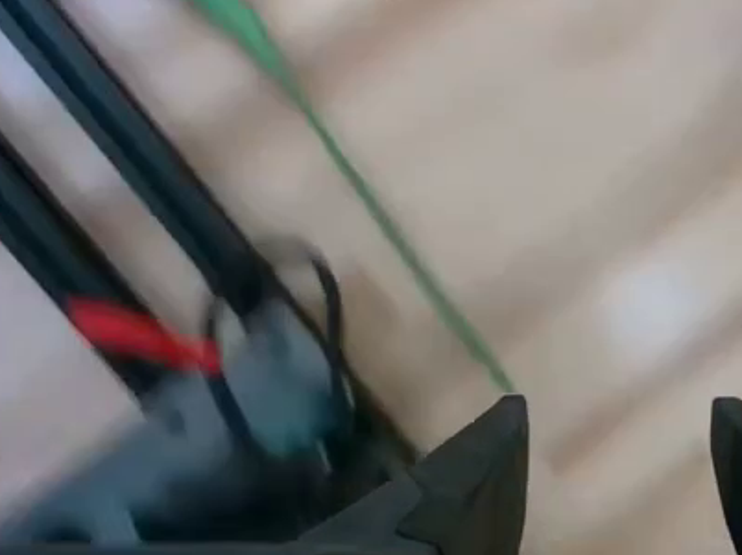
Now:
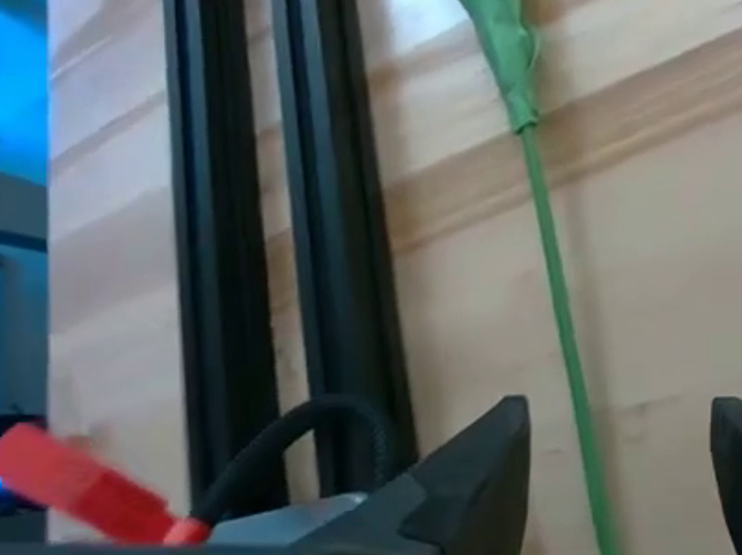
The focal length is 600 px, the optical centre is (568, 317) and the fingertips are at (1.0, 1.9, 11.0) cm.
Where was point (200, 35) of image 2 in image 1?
out of view
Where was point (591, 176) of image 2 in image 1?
[336, 99]
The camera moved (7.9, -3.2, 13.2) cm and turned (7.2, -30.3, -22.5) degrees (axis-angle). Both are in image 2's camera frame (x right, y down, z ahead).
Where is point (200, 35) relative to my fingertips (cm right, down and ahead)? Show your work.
In image 1: out of view, so can't triangulate
Estimated depth ≈ 22.1 cm
Right of the camera ≈ -13.8 cm
Down from the camera ≈ -10.5 cm
From the fingertips = (right, down, depth) - fingertips = (-13.8, -10.5, 22.1) - (1.0, 1.9, 11.0) = (-14.8, -12.4, 11.1) cm
Would closing now pinch that exact spot? no
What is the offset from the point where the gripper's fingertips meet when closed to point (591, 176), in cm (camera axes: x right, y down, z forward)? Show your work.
In image 1: (336, 99)
Lens distortion: small
Corrected for the turn = (336, 99) rotated by (-7.2, 30.3, 22.5) degrees = (740, 178)
Parallax in x = 740 - 591 = 149 px
Pixels from centre = 740 - 568 = 172 px
Depth = (focal length × move right - pixels from centre × move ahead) / parallax = (600 × 7.9 - 172 × 13.2) / 149 = (4740 - 2270.4) / 149 = 2469.6 / 149 = 16.6 cm
Right of the camera = (x - centre x) × depth / focal length = (591 - 568) × 16.6 / 600 = 0.6 cm
Down from the camera = (y - centre y) × depth / focal length = (176 - 317) × 16.6 / 600 = -3.9 cm
From the fingertips = (right, down, depth) - fingertips = (0.6, -3.9, 16.6) - (1.0, 1.9, 11.0) = (-0.4, -5.8, 5.6) cm
Would closing now pinch that exact spot? no
